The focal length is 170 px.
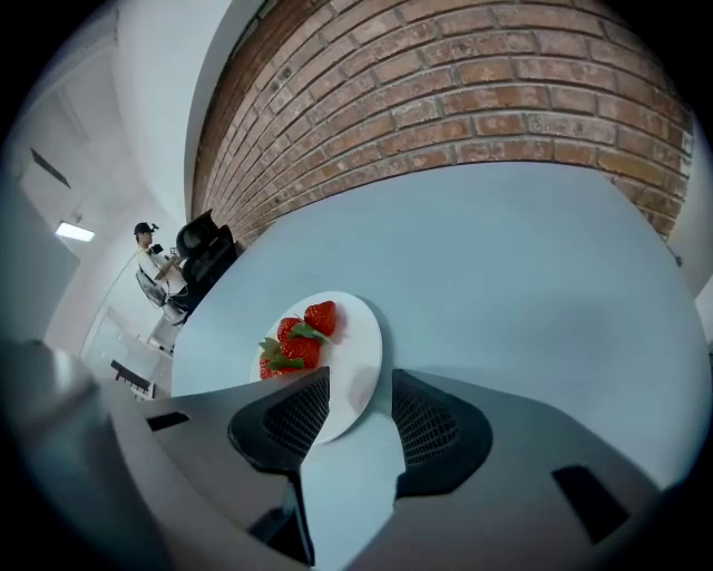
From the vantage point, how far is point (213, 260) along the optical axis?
2.638 ft

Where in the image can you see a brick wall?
(501, 102)

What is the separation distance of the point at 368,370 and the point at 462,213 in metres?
0.226

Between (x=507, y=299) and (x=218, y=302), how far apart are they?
0.616 meters

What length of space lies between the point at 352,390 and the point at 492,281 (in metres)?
0.145

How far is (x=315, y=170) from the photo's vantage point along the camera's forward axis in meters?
0.519

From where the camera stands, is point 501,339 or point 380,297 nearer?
point 501,339

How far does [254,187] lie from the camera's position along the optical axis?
0.728m

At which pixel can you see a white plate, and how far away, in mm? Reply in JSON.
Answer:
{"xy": [348, 359], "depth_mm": 129}

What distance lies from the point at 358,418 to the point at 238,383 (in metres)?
0.169

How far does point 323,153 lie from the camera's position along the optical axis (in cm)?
45.5

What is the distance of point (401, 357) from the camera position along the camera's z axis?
121mm

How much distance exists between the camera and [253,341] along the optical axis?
213mm

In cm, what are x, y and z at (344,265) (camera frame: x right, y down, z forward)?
(-2.0, -2.8, 23.6)

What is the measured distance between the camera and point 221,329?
0.292 metres

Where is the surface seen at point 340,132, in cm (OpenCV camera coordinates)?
(-5.3, -43.6, 37.9)

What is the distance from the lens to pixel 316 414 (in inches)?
3.23

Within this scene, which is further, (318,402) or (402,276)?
(402,276)

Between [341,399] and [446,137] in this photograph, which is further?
[446,137]
